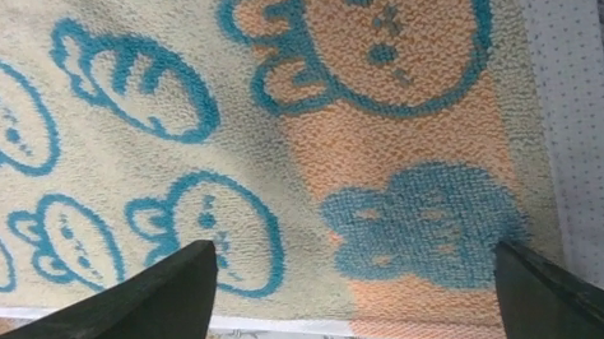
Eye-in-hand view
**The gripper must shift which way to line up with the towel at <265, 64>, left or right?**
left

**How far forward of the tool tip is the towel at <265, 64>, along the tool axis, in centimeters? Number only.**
4.0

